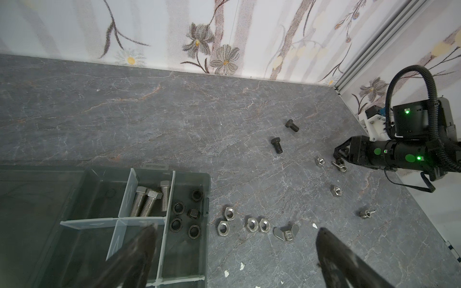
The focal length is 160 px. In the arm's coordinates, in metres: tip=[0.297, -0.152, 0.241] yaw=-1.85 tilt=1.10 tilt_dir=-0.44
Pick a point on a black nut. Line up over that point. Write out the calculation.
Black nut: pixel (194, 213)
Where the gripper would land: (193, 253)
Offset right in the image ≈ -0.009 m
Offset up in the image ≈ 0.056 m
Image right, in the arm's axes = (cos(yaw), sin(yaw)) = (cos(-1.85), sin(-1.85)) = (-0.276, -0.961)
Image up, in the arm's axes = (-sin(yaw), cos(yaw)) = (0.961, -0.276)
Move = offset right × image right + offset up × image up = -0.009 × (-0.276, -0.961) + 0.056 × (0.961, -0.276) = (0.056, -0.007) m
New position = tip + move = (0.297, -0.152) + (0.056, -0.007) = (0.353, -0.159) m
Length of the move = √(0.056² + (-0.007)²) = 0.056 m
Already lined up (within 0.02 m)? 0.056 ≥ 0.02, so no
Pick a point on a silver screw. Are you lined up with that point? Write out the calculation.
Silver screw: pixel (165, 184)
Where the gripper would land: (193, 253)
Offset right in the image ≈ -0.067 m
Offset up in the image ≈ 0.098 m
Image right, in the arm's axes = (cos(yaw), sin(yaw)) = (cos(-1.85), sin(-1.85)) = (-0.276, -0.961)
Image up, in the arm's axes = (-sin(yaw), cos(yaw)) = (0.961, -0.276)
Move = offset right × image right + offset up × image up = -0.067 × (-0.276, -0.961) + 0.098 × (0.961, -0.276) = (0.113, 0.037) m
New position = tip + move = (0.297, -0.152) + (0.113, 0.037) = (0.410, -0.115) m
Length of the move = √(0.113² + 0.037²) = 0.119 m
Lined up (within 0.02 m)? 0.119 ≥ 0.02, so no
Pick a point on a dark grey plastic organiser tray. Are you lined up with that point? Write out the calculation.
Dark grey plastic organiser tray: pixel (98, 222)
Where the gripper would land: (193, 253)
Offset right in the image ≈ -0.141 m
Offset up in the image ≈ 0.032 m
Image right, in the arm's axes = (cos(yaw), sin(yaw)) = (cos(-1.85), sin(-1.85)) = (-0.276, -0.961)
Image up, in the arm's axes = (-sin(yaw), cos(yaw)) = (0.961, -0.276)
Move = offset right × image right + offset up × image up = -0.141 × (-0.276, -0.961) + 0.032 × (0.961, -0.276) = (0.070, 0.127) m
New position = tip + move = (0.297, -0.152) + (0.070, 0.127) = (0.367, -0.025) m
Length of the move = √(0.070² + 0.127²) = 0.145 m
Lined up (within 0.02 m)? 0.145 ≥ 0.02, so no
